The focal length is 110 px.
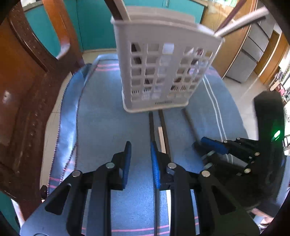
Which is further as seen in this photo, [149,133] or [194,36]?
[149,133]

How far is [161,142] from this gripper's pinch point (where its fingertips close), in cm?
5.5

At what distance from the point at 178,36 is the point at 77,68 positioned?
0.752 feet

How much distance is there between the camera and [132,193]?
0.133m

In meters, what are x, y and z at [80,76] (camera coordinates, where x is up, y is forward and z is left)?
(0.095, 0.225, 0.140)

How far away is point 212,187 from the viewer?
0.053 metres

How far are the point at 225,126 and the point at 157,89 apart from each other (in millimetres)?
179

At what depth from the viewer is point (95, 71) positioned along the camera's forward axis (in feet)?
0.769

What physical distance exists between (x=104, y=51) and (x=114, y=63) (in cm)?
106.4

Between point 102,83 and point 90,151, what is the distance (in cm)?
14.3

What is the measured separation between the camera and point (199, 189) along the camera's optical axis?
0.060m

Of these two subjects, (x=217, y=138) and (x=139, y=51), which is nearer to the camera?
(x=139, y=51)

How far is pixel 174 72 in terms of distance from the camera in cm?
13.6

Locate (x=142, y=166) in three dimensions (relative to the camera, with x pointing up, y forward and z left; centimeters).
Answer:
(-7.4, 15.5, -0.4)

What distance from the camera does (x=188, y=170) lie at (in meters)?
0.153

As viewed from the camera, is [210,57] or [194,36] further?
[210,57]

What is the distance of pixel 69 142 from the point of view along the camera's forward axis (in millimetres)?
158

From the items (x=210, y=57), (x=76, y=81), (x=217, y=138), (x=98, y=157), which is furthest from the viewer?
(x=76, y=81)

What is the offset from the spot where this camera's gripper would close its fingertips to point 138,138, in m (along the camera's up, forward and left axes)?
(0.001, 0.047, 0.002)

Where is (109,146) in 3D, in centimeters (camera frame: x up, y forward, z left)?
(-4.5, 16.5, 4.6)

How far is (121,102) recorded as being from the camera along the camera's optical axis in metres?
0.208

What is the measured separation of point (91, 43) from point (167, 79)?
1.274 metres

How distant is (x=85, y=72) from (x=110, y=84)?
0.084 metres

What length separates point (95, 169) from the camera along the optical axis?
0.142 meters

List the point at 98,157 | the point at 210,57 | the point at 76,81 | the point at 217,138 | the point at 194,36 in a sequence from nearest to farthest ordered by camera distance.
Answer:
the point at 194,36
the point at 210,57
the point at 98,157
the point at 217,138
the point at 76,81

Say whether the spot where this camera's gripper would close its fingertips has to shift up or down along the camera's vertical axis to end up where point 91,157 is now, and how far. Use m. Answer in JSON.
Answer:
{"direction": "down", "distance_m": 0.026}

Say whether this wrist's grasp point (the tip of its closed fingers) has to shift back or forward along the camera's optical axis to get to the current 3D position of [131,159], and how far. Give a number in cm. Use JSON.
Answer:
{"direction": "forward", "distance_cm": 2.8}
